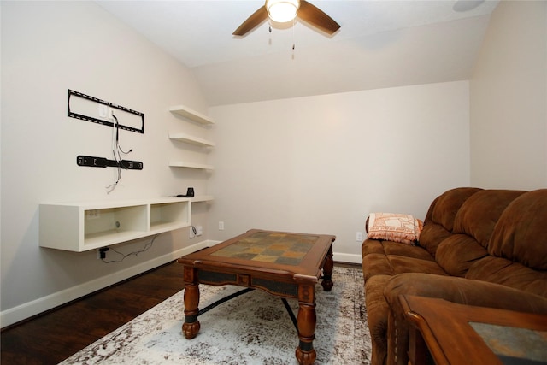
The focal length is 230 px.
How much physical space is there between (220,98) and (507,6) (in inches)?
127

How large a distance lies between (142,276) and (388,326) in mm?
2512

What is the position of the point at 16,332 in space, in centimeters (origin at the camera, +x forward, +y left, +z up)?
(155, 169, -99)

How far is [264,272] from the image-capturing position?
135 cm

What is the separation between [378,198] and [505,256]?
1894 millimetres

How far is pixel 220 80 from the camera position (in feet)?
11.0

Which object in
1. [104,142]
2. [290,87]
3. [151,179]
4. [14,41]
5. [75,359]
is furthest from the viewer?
[290,87]

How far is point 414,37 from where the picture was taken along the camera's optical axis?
2.47 metres

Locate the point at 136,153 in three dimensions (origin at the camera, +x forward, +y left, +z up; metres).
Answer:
(2.55, 1.49, 0.32)

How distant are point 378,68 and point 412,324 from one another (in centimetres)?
292

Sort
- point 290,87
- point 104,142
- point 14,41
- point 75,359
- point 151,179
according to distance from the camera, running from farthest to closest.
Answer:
point 290,87, point 151,179, point 104,142, point 14,41, point 75,359

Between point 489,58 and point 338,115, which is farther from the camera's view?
point 338,115

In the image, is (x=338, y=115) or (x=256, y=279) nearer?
(x=256, y=279)

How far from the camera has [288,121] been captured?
341 cm

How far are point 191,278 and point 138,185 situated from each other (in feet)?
5.01

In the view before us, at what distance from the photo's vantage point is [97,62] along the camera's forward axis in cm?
214

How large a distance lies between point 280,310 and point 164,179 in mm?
2068

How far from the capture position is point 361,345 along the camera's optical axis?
1.45 metres

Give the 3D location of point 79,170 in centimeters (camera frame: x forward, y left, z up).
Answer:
(201, 166, 10)

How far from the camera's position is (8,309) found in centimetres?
161

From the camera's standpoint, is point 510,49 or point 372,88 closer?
point 510,49

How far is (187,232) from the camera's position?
3361mm

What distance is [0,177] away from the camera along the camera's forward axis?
1564mm
